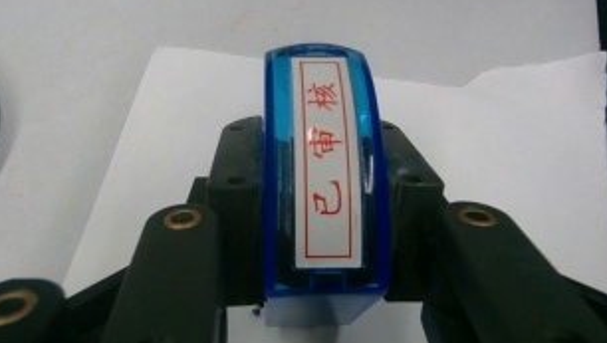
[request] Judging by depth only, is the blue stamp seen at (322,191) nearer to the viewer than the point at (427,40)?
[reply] yes
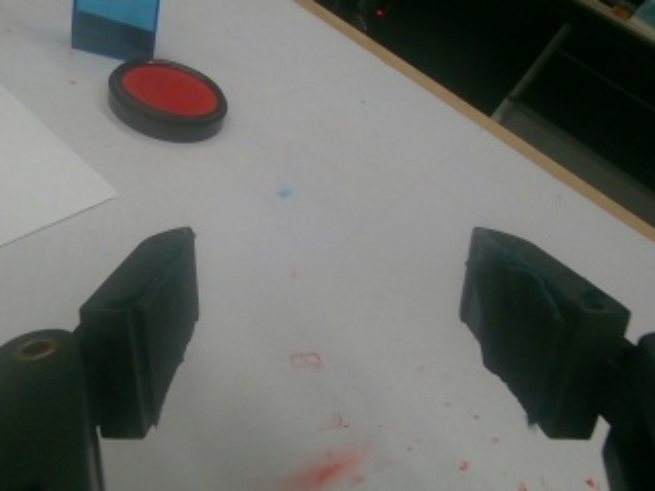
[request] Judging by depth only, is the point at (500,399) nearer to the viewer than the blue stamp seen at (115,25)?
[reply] yes
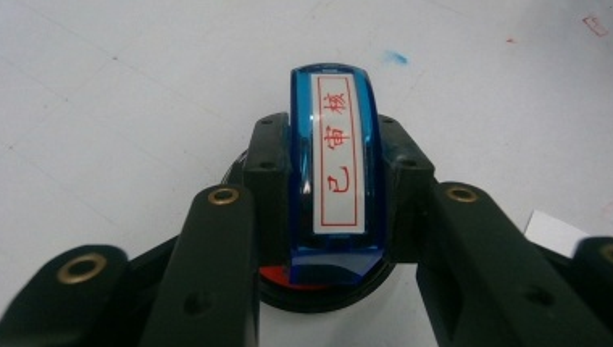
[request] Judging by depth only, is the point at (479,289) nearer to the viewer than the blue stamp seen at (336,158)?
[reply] yes
